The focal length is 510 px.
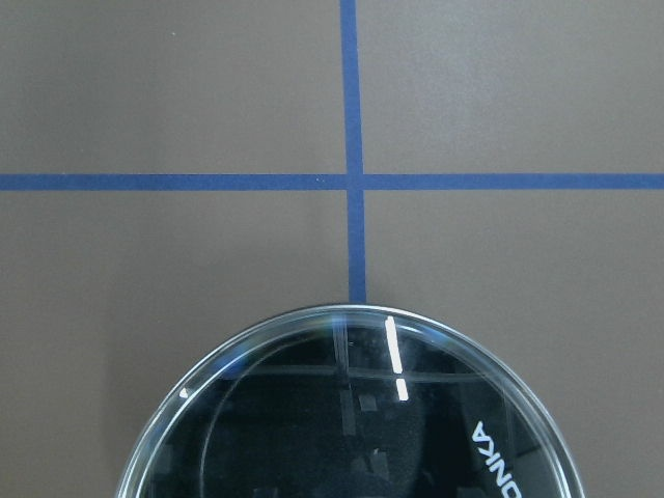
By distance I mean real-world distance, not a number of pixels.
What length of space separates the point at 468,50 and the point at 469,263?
13.5cm

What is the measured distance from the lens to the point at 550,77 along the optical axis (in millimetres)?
316

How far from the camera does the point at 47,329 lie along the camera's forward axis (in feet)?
0.903

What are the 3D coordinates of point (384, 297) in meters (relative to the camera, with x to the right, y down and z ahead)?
(0.006, 0.027, 0.287)

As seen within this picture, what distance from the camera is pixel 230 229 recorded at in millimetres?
290

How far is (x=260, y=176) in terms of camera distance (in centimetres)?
29.6

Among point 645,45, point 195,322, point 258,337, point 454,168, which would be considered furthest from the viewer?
point 645,45

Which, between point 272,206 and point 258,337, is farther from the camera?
point 272,206

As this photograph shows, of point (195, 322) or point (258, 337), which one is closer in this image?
point (258, 337)

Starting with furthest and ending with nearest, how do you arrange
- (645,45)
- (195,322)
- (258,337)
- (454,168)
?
(645,45) > (454,168) > (195,322) > (258,337)

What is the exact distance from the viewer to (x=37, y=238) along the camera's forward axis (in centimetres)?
28.4

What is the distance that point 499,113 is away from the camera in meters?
0.310

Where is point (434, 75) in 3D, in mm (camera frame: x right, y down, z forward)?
(37, -108, 313)

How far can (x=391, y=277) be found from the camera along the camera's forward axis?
0.289 metres

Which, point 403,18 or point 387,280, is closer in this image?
point 387,280

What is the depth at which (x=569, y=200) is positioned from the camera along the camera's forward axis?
30.2 cm

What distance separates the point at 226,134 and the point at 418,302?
150 millimetres

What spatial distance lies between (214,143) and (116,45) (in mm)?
89

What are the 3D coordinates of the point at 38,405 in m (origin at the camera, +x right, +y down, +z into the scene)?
(-0.179, 0.083, 0.268)

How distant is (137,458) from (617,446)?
0.243 m

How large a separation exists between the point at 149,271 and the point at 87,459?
0.103m

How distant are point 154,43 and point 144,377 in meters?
0.199

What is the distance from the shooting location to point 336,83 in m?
0.309
